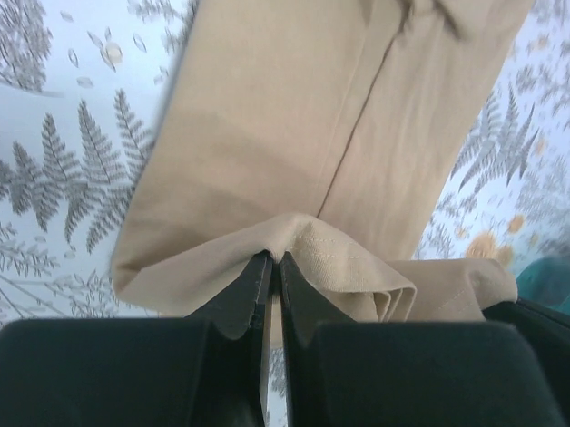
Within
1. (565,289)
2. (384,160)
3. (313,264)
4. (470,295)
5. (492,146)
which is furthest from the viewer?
(565,289)

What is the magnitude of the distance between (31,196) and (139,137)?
0.208 feet

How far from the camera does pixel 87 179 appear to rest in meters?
0.19

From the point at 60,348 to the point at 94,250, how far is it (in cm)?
19.5

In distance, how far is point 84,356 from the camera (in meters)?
0.03

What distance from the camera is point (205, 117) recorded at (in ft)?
0.69

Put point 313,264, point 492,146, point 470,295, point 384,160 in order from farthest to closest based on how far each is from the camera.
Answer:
point 492,146 > point 384,160 > point 470,295 > point 313,264

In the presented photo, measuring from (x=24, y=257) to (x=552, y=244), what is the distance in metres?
0.51

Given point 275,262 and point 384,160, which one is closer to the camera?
point 275,262

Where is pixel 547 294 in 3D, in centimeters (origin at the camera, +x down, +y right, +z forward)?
(9.2, 30.0, 40.8)

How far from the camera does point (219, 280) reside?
0.16 meters

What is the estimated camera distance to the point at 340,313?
0.278 ft

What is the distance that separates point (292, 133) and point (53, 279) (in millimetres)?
169

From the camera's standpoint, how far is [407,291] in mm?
180

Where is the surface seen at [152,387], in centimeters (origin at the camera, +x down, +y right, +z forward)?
(1.6, -1.2, 3.2)

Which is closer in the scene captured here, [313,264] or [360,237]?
[313,264]

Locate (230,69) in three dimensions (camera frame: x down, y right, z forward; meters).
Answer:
(-0.085, -0.032, 0.208)

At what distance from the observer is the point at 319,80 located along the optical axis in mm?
234

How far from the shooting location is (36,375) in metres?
0.03

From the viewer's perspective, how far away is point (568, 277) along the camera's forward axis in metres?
0.40

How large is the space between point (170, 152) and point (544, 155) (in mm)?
364

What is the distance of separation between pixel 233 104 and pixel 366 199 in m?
0.13

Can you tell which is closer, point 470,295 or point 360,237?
point 470,295
